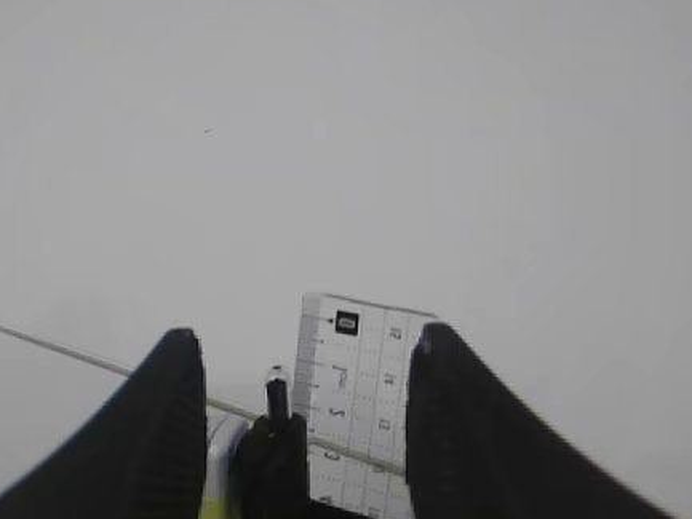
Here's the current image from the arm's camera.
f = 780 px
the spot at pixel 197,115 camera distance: 47 centimeters.
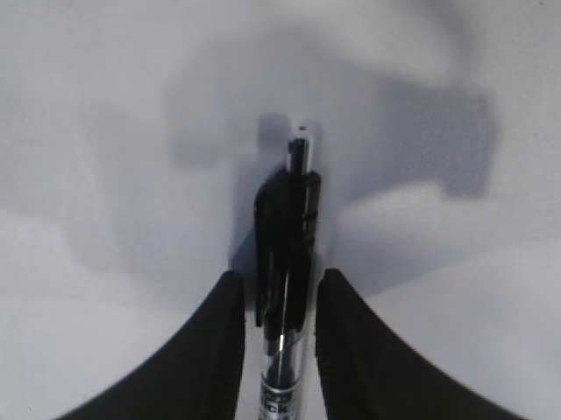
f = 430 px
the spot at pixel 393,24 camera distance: 9 centimeters.
